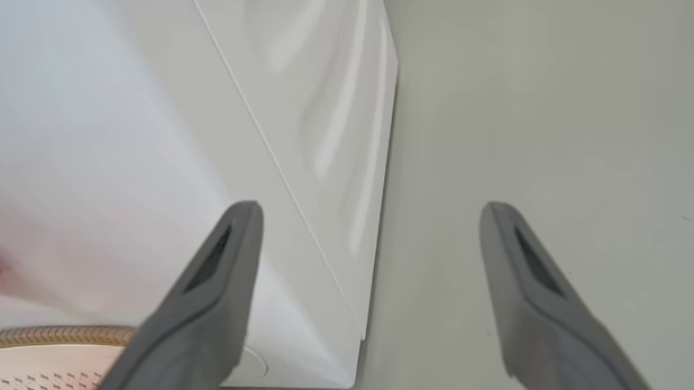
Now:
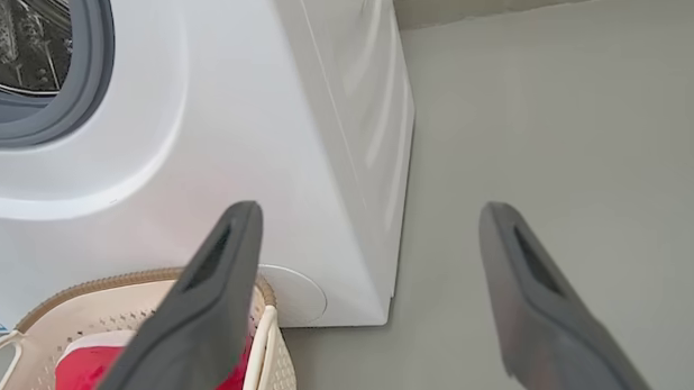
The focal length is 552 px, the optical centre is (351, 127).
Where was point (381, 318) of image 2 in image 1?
[343, 380]
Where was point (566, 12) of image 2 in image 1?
out of view
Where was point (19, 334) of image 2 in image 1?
out of view
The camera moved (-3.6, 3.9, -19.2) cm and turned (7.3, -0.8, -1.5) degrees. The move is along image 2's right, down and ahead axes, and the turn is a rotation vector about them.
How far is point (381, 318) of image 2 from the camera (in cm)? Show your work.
In image 1: (343, 380)
Lens distortion: small
Without the rotation = (343, 380) rotated by (-7.3, 0.8, 1.5) degrees = (342, 471)
Parallax in y = 471 - 318 = 153 px
Pixels from centre = 471 - 127 = 344 px
Depth = (focal length * move down - pixels from centre * move ahead) / parallax = (552 * 3.9 - 344 * (-19.2)) / 153 = (2152.8 - (-6604.8)) / 153 = 8757.6 / 153 = 57.2 cm
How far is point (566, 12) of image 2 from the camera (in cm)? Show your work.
In image 1: out of view, so can't triangulate
Depth by eye ≈ 106.8 cm
